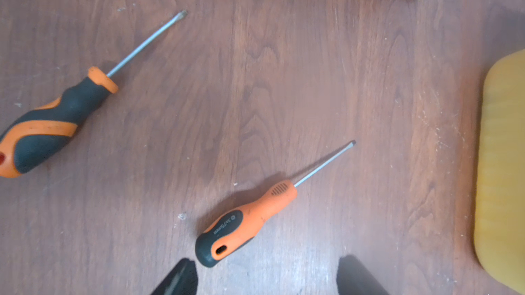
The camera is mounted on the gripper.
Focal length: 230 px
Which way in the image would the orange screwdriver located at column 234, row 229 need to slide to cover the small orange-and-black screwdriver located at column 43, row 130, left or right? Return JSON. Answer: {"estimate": "left"}
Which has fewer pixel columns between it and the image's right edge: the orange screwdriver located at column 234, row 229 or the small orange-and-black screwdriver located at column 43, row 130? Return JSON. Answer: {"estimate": "the orange screwdriver"}
